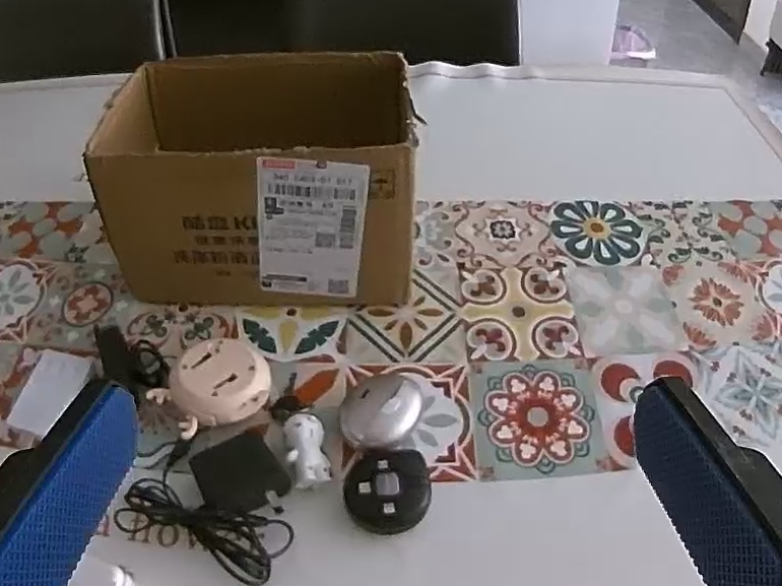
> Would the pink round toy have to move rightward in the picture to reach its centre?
Yes
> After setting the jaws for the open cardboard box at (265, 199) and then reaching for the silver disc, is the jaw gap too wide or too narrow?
Too wide
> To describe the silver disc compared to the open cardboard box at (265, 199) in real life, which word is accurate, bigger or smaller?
Smaller
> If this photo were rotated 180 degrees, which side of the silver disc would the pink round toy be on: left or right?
Right
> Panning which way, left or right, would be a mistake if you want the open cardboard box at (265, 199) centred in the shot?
Right
